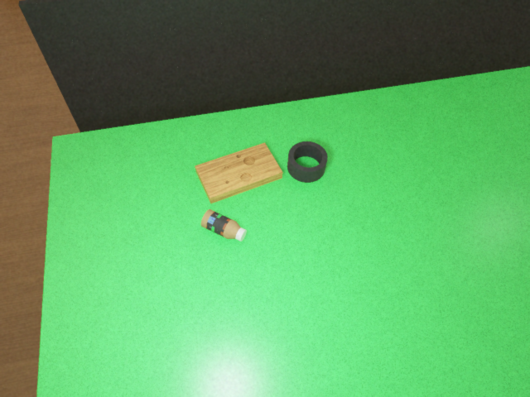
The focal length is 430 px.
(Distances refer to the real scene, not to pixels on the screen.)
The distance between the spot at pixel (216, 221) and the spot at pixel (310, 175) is 277 millimeters.
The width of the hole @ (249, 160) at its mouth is 30 millimeters.
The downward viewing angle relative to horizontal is 56 degrees.
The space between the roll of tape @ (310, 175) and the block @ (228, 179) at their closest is 24 millimeters.
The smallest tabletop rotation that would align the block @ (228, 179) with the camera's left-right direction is 25 degrees.
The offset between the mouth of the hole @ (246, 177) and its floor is 9 millimeters.
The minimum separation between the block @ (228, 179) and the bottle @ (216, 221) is 36 millimeters.
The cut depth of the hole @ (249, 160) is 17 millimeters.
